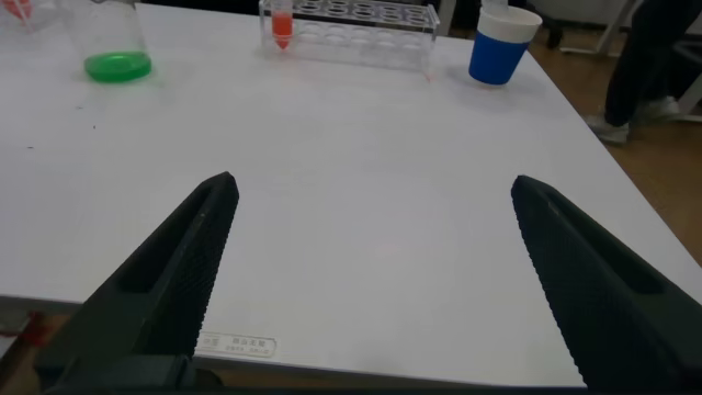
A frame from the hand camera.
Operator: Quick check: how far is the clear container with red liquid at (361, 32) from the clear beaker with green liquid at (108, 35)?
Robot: ~34.5cm
